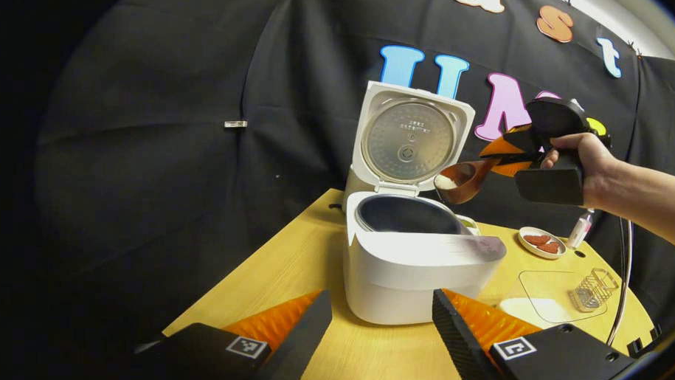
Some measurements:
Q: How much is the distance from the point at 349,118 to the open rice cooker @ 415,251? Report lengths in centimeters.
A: 67.5 cm
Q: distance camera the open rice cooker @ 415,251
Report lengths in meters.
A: 0.265 m
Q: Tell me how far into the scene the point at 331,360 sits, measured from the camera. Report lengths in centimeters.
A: 24.8 cm
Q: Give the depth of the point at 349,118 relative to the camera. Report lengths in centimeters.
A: 82.1 cm
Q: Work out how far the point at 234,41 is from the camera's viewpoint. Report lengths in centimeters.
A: 62.3 cm
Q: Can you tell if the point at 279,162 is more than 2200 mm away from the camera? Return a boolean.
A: false
